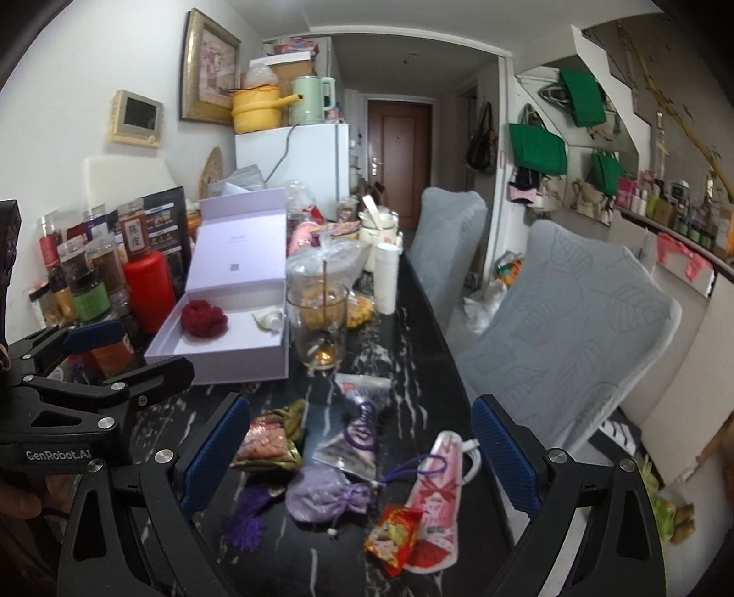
[request] How far would I have to move to get from the point at (378, 482) to the point at (320, 431) in a straight line (centimetres)?
[reply] 9.6
[request] How far would I have to move to get from the point at (249, 474) to the point at (281, 179) in a straight line (centimetres)?
[reply] 115.3
[request] How far would I have to move to get from the point at (438, 151) to the point at (357, 95) in a straight line (centimetres)?
[reply] 135.1
[request] I need to know which is nearer the camera, the point at (249, 474) or the point at (320, 431).
[reply] point at (249, 474)
[request] What's the distance to the point at (438, 151) from the camera position (centimetres)?
[reply] 329.5
